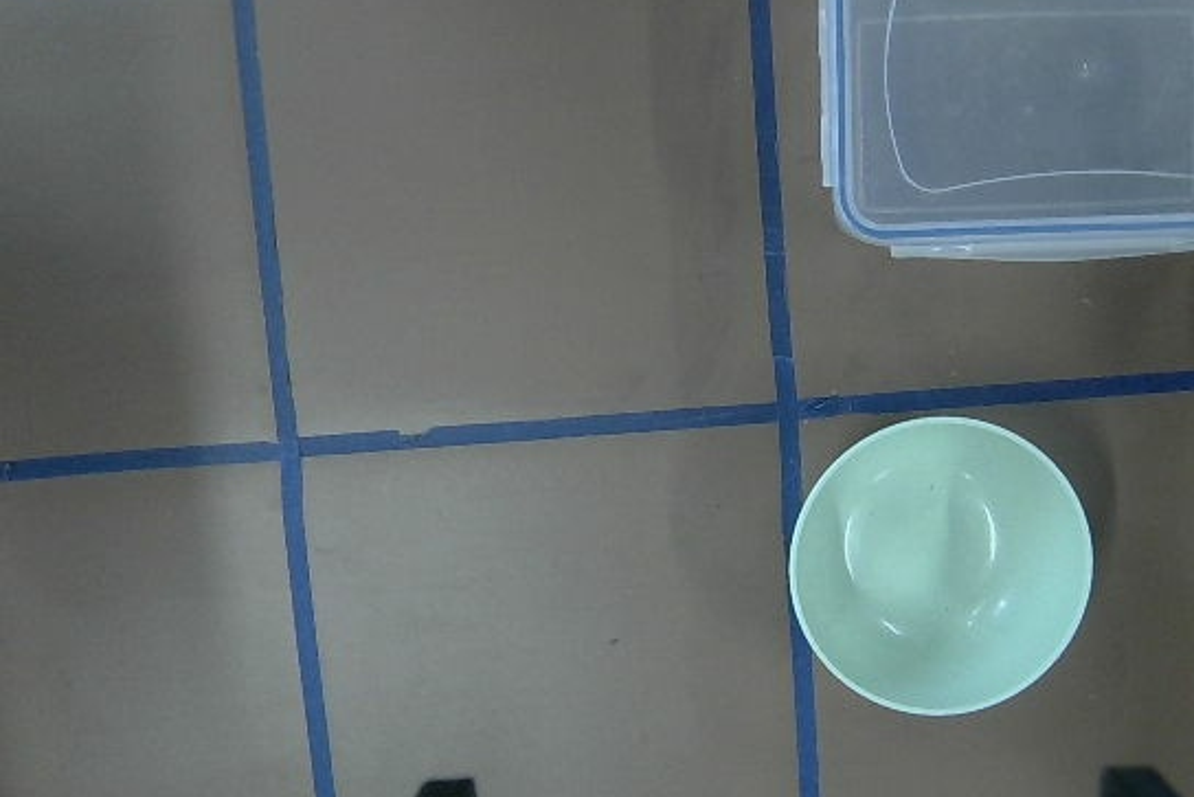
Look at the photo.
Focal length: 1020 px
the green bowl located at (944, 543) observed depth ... 19.6 in.
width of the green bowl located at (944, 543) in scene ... 5.2 in.
